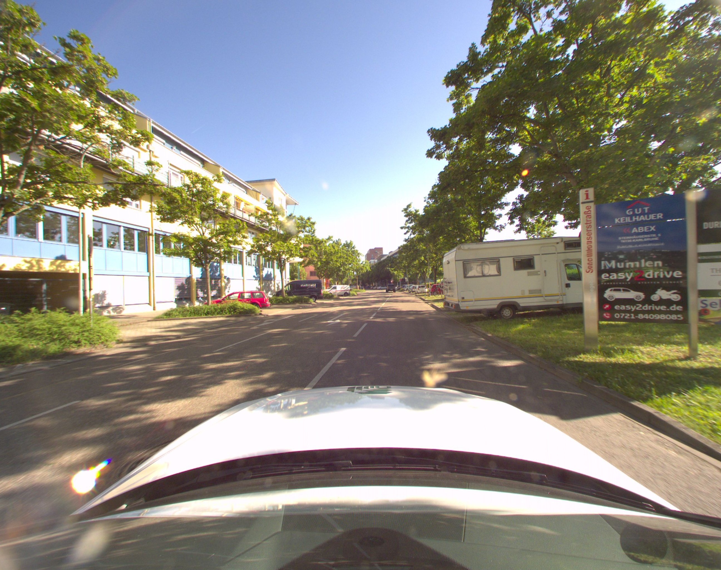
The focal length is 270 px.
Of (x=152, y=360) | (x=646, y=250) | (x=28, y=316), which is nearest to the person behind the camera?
(x=646, y=250)

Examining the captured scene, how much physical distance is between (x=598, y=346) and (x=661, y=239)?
7.41 ft

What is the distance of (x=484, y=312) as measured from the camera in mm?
10362

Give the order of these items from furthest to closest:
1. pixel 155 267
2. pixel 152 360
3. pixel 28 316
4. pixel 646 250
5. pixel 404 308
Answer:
pixel 155 267
pixel 404 308
pixel 28 316
pixel 152 360
pixel 646 250

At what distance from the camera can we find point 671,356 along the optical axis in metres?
4.72

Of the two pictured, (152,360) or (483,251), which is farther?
(483,251)

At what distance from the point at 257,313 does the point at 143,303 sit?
9459 mm

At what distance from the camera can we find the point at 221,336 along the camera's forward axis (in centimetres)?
993

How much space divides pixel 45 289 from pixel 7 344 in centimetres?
1042

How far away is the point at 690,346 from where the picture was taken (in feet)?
17.3

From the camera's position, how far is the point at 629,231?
16.6 feet

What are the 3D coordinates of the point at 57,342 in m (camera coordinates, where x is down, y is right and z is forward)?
(1.59, -8.38, 7.35)

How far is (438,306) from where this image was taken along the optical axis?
686 inches

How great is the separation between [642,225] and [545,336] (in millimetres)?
3124

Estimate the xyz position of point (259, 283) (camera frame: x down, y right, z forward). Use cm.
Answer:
(-2, -1390, 3521)

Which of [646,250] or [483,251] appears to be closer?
[646,250]

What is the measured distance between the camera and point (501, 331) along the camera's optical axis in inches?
308

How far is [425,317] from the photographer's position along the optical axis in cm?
1279

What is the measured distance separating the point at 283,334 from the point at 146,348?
3996mm

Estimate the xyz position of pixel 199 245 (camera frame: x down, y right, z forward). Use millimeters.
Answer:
(-2432, -10654, 17348)

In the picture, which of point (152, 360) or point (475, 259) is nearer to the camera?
point (152, 360)

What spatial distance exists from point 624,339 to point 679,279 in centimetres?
206

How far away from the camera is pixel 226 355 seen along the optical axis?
658 centimetres
